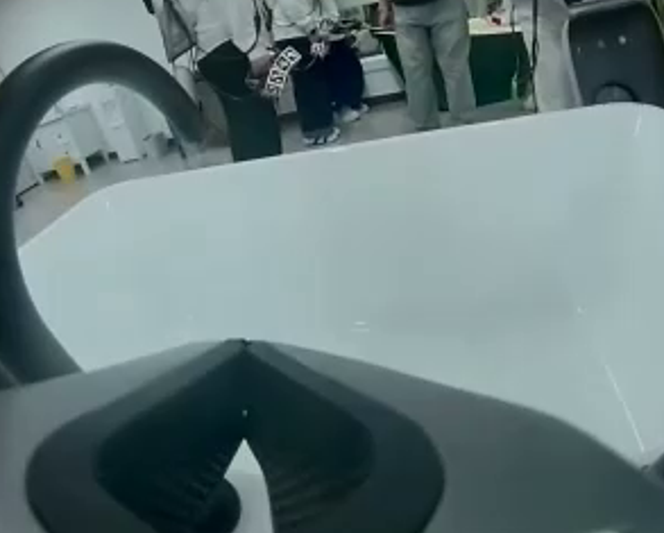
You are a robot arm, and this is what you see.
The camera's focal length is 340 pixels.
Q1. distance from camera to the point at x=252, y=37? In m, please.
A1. about 1.090m

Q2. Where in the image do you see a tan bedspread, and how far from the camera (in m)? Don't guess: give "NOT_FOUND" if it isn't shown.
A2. NOT_FOUND

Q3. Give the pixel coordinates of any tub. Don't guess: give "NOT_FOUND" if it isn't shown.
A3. x=424, y=261

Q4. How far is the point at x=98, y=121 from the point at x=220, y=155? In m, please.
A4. about 1.866m

